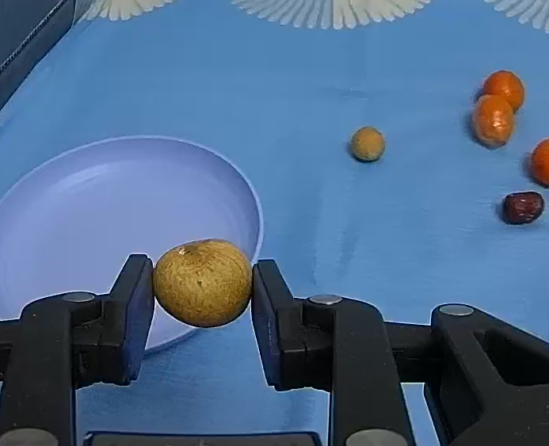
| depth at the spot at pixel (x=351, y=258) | 0.393 m |
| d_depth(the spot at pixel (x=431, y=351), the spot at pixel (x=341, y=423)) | 0.028 m |
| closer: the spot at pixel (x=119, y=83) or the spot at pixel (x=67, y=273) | the spot at pixel (x=67, y=273) |
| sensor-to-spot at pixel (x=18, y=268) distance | 0.390 m |
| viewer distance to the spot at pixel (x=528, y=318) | 0.347 m |
